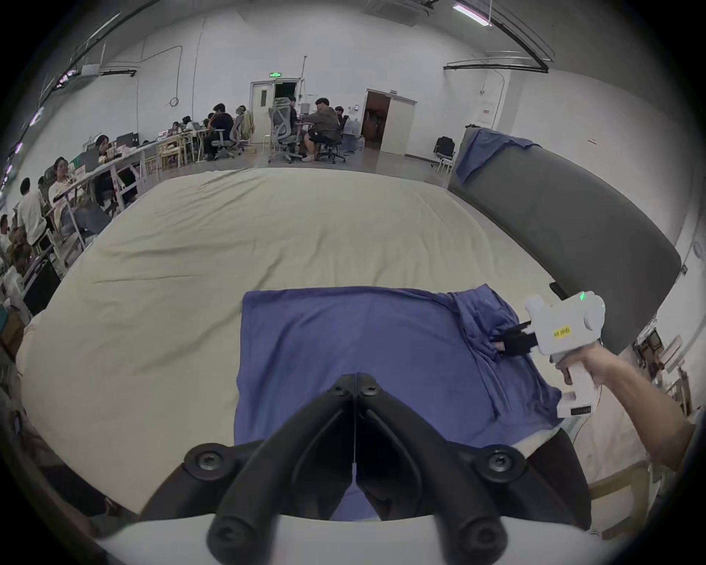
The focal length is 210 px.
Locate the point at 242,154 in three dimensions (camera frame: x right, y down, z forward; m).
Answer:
(-2.525, -2.938, 3.764)

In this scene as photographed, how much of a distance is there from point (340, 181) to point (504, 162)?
914 mm

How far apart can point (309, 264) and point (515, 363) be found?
19.56 inches

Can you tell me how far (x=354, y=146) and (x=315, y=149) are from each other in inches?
82.79

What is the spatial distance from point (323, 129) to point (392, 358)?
168.23 inches

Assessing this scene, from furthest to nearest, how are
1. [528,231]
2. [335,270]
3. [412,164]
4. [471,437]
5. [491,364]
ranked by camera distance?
[412,164] > [528,231] > [335,270] > [491,364] > [471,437]

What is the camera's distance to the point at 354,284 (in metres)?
0.441

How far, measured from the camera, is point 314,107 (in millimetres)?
4734

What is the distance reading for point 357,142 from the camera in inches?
198.91

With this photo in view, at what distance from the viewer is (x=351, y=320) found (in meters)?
0.368

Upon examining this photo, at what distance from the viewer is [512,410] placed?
0.825ft

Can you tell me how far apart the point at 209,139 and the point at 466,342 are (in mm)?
5156

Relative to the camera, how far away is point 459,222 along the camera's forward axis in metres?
0.835

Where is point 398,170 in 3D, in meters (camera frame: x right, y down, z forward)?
(1.018, -2.543, 4.232)

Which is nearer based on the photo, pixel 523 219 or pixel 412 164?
pixel 523 219

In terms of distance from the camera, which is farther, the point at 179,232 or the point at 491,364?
the point at 179,232

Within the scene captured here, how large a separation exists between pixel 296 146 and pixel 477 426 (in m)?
4.320

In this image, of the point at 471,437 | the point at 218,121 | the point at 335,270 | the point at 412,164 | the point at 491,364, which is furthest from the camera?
the point at 412,164

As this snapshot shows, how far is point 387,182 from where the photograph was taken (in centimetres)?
113.5

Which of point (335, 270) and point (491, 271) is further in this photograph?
point (491, 271)

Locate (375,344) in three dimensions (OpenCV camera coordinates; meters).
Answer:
(0.037, 0.102, 0.340)

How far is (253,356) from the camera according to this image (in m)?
0.283

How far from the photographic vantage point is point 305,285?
416mm
